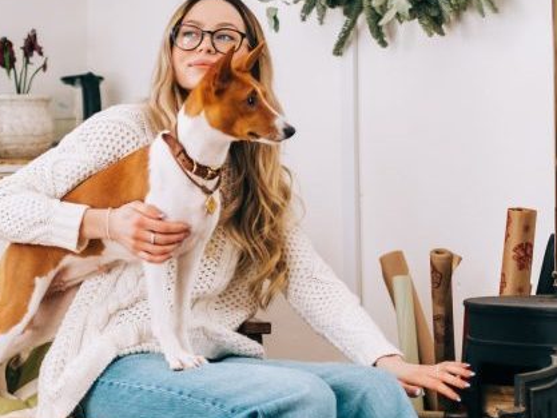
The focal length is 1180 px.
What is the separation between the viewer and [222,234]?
7.10 ft

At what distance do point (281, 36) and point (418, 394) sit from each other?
1431mm

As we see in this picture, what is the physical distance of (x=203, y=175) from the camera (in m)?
1.83

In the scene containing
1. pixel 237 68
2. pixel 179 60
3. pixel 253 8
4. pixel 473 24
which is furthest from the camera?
pixel 253 8

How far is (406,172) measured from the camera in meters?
2.99

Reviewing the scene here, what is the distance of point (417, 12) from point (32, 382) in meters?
1.25

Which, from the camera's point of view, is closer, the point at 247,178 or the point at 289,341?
the point at 247,178

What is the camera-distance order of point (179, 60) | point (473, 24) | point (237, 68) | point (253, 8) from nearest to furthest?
point (237, 68)
point (179, 60)
point (473, 24)
point (253, 8)

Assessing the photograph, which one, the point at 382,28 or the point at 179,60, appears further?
the point at 382,28

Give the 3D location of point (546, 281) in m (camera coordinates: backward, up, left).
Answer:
(-2.44, -0.15, -0.55)

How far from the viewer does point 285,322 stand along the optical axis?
132 inches

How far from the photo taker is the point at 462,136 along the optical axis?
2.83 m

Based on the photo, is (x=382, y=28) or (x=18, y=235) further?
(x=382, y=28)

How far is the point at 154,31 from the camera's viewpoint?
143 inches

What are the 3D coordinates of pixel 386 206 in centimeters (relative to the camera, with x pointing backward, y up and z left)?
(-305, 1, -28)

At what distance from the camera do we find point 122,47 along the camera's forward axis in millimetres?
3811

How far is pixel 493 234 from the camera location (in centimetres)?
276

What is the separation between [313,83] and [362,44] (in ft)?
0.64

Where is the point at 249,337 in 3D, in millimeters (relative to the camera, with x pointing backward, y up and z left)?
(-2404, -261, 60)

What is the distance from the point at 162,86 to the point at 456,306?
1094 millimetres

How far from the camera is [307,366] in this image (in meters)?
2.05

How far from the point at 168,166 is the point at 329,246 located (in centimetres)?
141

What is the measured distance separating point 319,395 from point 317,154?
1.46 metres
